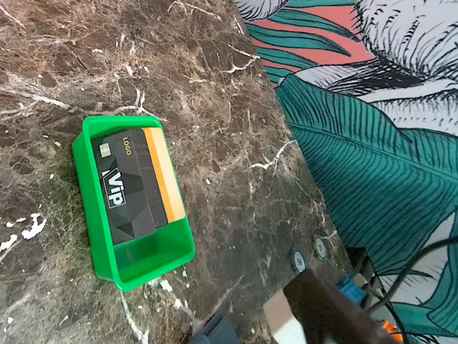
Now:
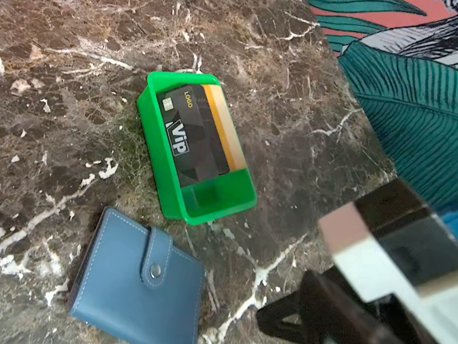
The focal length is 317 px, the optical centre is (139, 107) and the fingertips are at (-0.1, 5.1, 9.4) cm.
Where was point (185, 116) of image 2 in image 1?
[122, 165]
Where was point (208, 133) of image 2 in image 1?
[147, 183]
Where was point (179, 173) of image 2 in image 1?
[113, 229]
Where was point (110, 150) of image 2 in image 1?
[37, 204]
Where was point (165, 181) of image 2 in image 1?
[98, 239]
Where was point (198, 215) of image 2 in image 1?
[131, 279]
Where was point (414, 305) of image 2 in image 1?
out of view
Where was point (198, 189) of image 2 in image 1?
[133, 245]
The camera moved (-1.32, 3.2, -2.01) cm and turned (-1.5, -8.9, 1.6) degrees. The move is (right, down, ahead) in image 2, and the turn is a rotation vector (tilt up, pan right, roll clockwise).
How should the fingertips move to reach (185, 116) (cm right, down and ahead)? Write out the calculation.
In image 1: (122, 165)
Lens distortion: small, but non-square pixels can throw off triangulation
Estimated depth ~ 30.3 cm
Right of the camera = (x - centre x) * depth / focal length = (185 - 139) * 30.3 / 317 = 4.4 cm
Down from the camera = (y - centre y) * depth / focal length = (116 - 107) * 30.3 / 317 = 0.9 cm
From the fingertips = (right, down, depth) - fingertips = (4.4, 0.9, 30.3) - (-0.1, 5.1, 9.4) = (4.5, -4.2, 20.9) cm
Is that point where the fingertips would close? no
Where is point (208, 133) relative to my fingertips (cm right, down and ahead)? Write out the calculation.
In image 1: (147, 183)
Lens distortion: small, but non-square pixels can throw off triangulation
Estimated depth ~ 29.9 cm
Right of the camera ~ 6.5 cm
Down from the camera ~ 2.3 cm
From the fingertips = (right, down, depth) - fingertips = (6.5, 2.3, 29.9) - (-0.1, 5.1, 9.4) = (6.6, -2.8, 20.5) cm
Is that point where the fingertips would close? no
